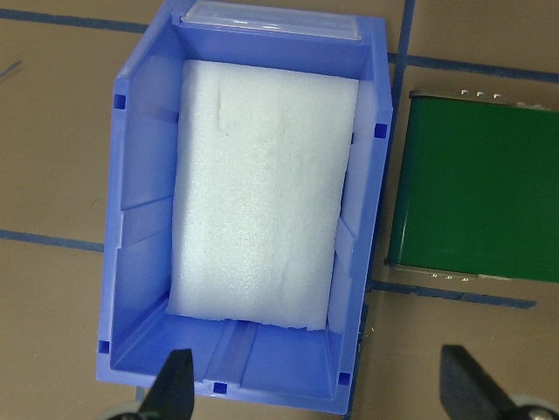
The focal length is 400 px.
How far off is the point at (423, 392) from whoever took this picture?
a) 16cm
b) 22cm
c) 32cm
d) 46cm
d) 46cm
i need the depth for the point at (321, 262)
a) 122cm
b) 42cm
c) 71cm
b) 42cm
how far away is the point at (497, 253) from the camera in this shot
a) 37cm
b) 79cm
a) 37cm
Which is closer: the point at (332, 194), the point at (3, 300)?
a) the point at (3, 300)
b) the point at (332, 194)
b) the point at (332, 194)
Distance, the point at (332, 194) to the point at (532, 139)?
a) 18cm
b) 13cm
a) 18cm
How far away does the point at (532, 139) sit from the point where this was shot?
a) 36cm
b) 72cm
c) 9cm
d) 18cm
a) 36cm
